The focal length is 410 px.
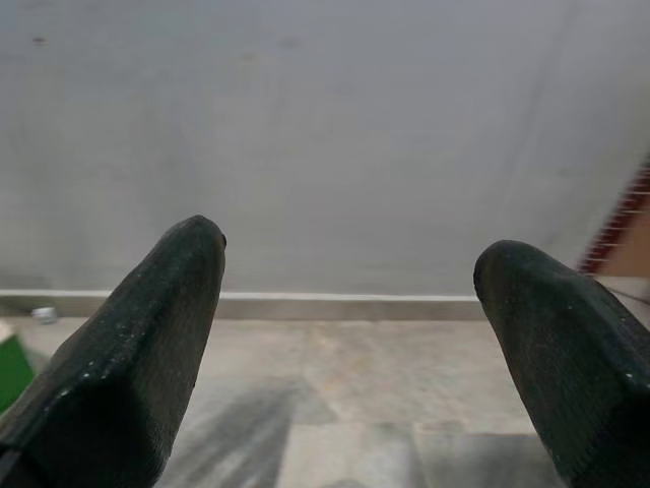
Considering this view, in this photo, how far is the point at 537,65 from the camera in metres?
0.772

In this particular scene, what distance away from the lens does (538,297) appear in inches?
2.98

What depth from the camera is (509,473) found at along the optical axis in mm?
849

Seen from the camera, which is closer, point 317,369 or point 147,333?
point 147,333

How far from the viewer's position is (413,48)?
0.747 meters

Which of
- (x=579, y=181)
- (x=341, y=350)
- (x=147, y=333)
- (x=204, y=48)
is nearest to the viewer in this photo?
(x=147, y=333)

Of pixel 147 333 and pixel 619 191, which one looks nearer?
pixel 147 333

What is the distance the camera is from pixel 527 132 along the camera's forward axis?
83.1cm

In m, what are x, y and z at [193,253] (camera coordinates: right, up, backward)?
(-0.026, -0.002, -0.081)

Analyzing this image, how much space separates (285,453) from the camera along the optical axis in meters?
0.849

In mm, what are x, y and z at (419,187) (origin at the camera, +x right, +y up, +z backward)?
(202, 120, -888)

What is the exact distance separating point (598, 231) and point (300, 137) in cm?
74.9

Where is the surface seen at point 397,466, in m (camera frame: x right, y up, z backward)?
(0.147, -0.459, -0.846)

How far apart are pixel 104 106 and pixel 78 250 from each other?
346 millimetres

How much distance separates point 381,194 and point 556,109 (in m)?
0.382

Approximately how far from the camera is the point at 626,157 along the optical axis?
2.863ft

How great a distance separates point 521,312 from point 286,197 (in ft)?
2.689

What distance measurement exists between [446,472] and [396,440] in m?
0.113

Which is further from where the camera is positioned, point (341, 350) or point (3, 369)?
point (341, 350)

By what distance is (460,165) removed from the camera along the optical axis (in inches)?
33.91

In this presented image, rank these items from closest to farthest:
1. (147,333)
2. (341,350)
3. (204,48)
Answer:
1. (147,333)
2. (204,48)
3. (341,350)

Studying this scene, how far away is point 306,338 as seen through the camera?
107.2 centimetres

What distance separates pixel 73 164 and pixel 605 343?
0.951 metres
